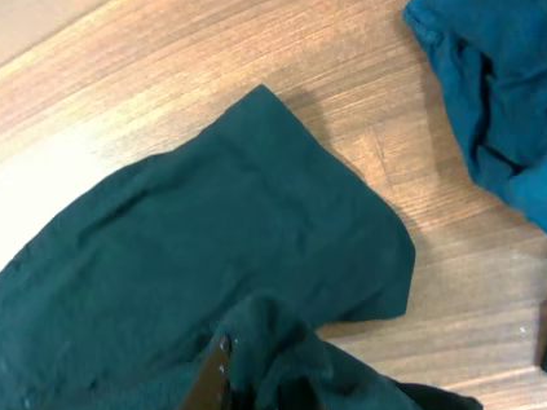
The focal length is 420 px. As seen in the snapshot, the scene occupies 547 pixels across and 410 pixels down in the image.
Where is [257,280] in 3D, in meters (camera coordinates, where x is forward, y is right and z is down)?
(0.377, -0.014, 0.067)

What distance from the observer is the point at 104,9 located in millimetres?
498

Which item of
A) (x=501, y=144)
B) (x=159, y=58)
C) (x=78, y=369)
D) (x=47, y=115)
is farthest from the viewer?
(x=47, y=115)

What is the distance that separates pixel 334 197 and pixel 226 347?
293mm

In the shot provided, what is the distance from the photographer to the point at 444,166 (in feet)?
1.179

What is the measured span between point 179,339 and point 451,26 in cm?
36.0

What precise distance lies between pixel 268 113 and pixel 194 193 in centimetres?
10.5

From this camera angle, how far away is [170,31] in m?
0.464

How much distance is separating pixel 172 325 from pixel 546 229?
318 mm

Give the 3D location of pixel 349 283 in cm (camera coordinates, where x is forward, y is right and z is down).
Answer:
(35.3, 6.3, 6.6)

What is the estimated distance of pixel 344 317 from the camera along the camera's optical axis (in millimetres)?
356

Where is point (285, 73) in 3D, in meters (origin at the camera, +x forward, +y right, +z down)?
(0.416, 0.011, -0.131)

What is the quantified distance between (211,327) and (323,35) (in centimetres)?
29.9

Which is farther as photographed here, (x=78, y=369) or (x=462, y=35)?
(x=78, y=369)

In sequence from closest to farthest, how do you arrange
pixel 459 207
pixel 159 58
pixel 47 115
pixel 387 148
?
pixel 459 207, pixel 387 148, pixel 159 58, pixel 47 115

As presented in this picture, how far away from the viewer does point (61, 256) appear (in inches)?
17.56

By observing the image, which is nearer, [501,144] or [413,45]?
[501,144]

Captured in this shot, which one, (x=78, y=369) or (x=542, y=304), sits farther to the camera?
(x=78, y=369)

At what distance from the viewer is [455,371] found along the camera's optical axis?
33.5 cm

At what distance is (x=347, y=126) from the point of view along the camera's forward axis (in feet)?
1.278

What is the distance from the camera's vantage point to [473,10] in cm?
32.1

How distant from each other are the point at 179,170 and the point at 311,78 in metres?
0.157

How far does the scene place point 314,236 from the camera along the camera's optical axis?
365mm
